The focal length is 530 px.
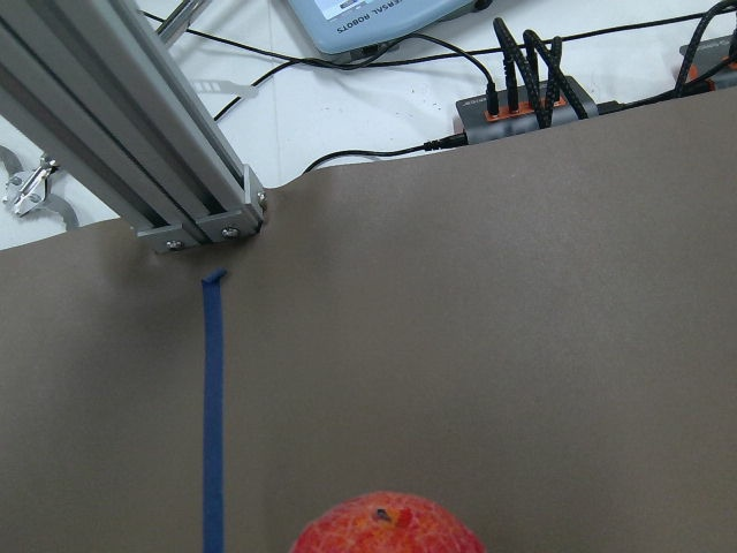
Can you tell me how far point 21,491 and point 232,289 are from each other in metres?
0.144

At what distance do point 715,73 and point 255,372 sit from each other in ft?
1.223

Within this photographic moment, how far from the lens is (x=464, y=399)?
244mm

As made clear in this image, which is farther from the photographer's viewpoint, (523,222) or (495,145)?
(495,145)

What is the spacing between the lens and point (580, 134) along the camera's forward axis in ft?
0.949

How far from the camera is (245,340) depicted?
277 mm

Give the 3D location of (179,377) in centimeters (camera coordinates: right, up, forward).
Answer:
(-9.8, -5.3, 27.5)

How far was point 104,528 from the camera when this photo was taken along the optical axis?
0.251 meters

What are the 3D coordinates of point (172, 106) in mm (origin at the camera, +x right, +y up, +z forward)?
(-80, 68, 216)

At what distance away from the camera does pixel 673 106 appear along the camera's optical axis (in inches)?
11.24

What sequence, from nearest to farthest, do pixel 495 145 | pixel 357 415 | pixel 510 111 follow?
pixel 357 415
pixel 495 145
pixel 510 111

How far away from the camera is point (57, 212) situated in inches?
18.61

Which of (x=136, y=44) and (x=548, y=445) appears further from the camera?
(x=548, y=445)

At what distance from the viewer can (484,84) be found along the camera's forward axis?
45.0 cm

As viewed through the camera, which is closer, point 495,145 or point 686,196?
point 686,196

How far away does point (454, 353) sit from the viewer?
254mm

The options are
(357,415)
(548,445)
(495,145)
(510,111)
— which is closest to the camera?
(548,445)

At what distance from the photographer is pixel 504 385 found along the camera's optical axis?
0.799 feet

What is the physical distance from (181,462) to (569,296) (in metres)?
0.203

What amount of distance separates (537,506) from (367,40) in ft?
1.278

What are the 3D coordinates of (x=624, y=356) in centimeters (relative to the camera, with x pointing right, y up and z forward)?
(11.5, -3.7, 23.9)

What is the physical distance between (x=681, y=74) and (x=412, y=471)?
0.340m

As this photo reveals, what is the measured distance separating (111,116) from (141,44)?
31 mm
